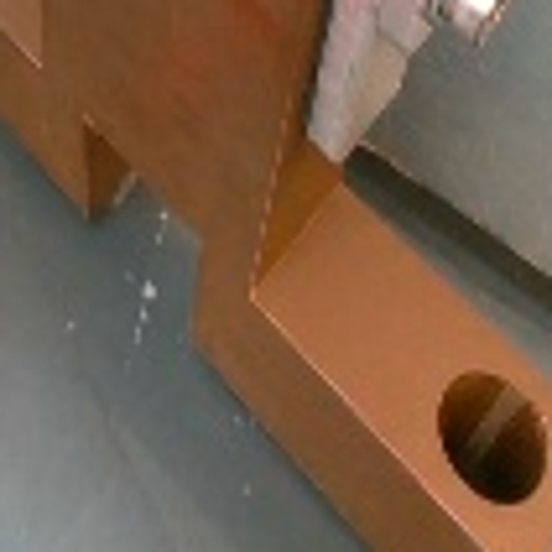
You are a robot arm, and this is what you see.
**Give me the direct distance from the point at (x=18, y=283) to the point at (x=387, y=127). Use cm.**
Looks like 9.8 cm.

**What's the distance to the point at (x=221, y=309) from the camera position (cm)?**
Around 18.1 cm.

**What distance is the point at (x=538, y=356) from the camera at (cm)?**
Its depth is about 20.7 cm.

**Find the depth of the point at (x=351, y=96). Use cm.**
The point at (x=351, y=96) sits about 13.0 cm away.

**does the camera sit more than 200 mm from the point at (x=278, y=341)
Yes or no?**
no

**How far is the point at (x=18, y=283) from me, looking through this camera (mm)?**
I'd estimate 197 mm.

